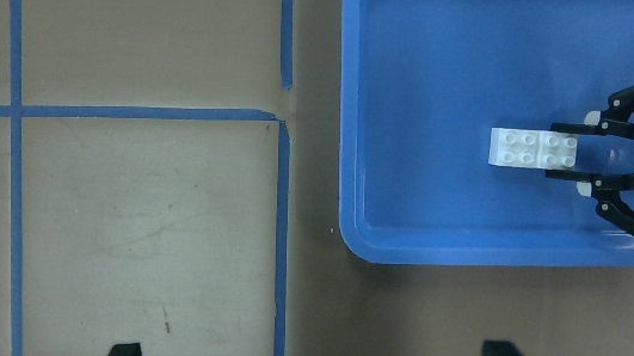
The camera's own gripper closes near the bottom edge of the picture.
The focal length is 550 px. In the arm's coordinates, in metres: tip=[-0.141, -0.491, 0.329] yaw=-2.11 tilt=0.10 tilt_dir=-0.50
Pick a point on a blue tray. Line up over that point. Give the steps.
Blue tray: at (472, 38)
Spot straight below the gripper: (290, 207)
Offset right in the image: about 0.164 m
Offset up in the image: about 0.146 m
Image right, in the arm's axes = (cos(yaw), sin(yaw)) = (cos(-2.11), sin(-2.11)) = (-0.513, -0.858)
Image up, in the arm's axes = (-sin(yaw), cos(yaw)) = (0.858, -0.513)
Move = offset right * image right + offset up * image up = 0.164 * (-0.513, -0.858) + 0.146 * (0.858, -0.513) = (0.041, -0.216) m
Goal = tip + move = (-0.141, -0.491) + (0.041, -0.216) = (-0.100, -0.707) m
Distance to move = sqrt(0.041^2 + (-0.216)^2) = 0.220 m
Lined up to begin with (within 0.02 m)? 0.220 >= 0.02, so no
